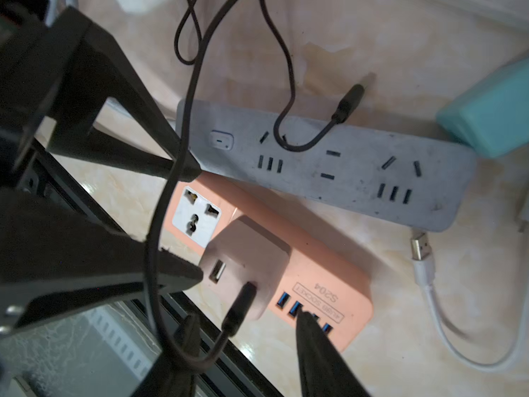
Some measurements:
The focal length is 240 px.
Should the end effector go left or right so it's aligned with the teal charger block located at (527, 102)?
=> Right.
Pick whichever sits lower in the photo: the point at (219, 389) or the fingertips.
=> The point at (219, 389).
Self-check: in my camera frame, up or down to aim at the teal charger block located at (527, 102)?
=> Up.
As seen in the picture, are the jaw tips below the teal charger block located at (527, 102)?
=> Yes.
